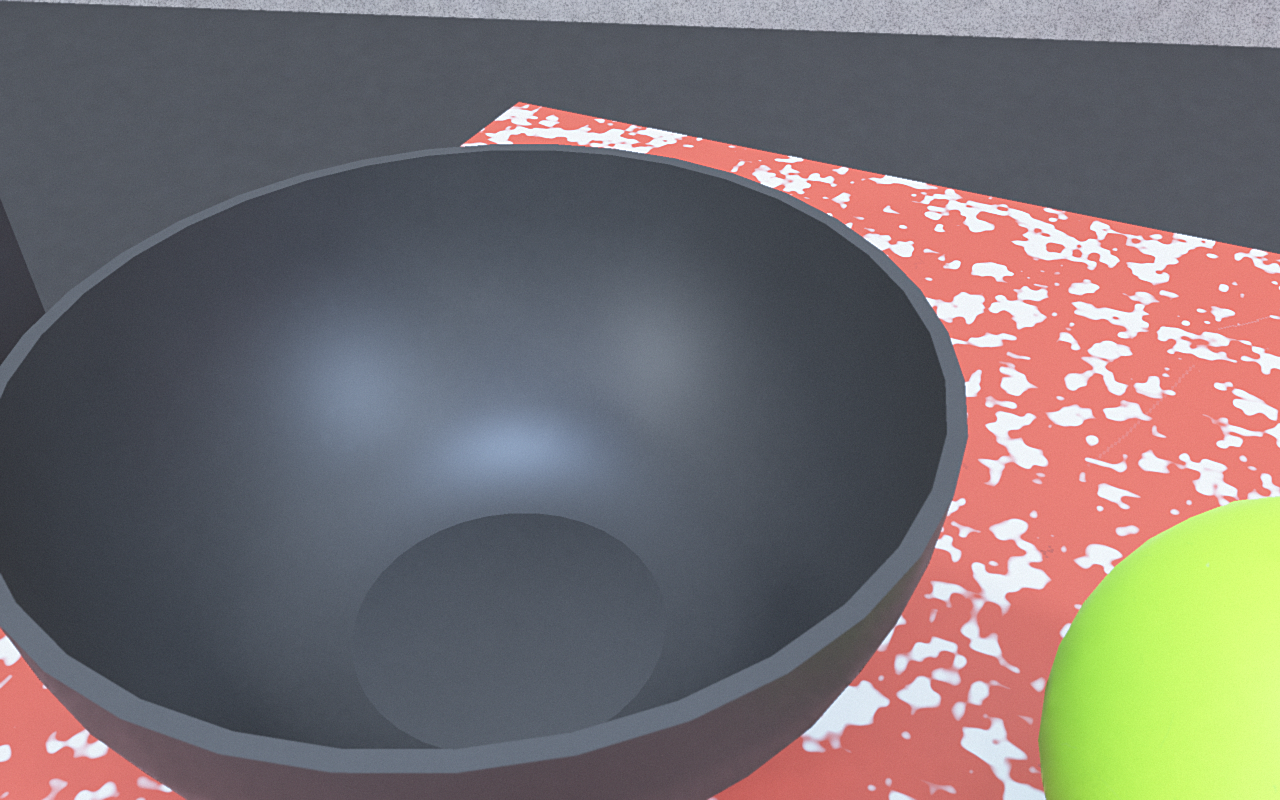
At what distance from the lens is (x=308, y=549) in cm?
23.1

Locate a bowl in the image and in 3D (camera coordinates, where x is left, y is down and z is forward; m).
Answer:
(474,480), at (0.036, 0.017, 0.250)

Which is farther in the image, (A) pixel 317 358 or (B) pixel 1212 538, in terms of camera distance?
(A) pixel 317 358

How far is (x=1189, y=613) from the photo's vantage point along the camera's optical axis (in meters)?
0.146

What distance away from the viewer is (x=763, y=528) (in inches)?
8.88

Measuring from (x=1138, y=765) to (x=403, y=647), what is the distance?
13.0 cm

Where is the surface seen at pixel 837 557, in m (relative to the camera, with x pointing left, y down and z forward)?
(-0.035, 0.028, 0.204)

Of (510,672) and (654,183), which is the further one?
(654,183)

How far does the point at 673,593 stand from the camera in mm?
227

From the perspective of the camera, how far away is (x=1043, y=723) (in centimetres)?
16.6

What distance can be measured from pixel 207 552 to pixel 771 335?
0.379 feet

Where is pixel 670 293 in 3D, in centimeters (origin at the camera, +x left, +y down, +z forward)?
(-0.6, -2.3, 24.6)

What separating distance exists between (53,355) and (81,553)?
0.109ft

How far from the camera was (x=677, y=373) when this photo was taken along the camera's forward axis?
247 mm

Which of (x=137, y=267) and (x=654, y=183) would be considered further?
(x=654, y=183)

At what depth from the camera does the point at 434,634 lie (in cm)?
22.0

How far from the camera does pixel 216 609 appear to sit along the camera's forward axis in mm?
209
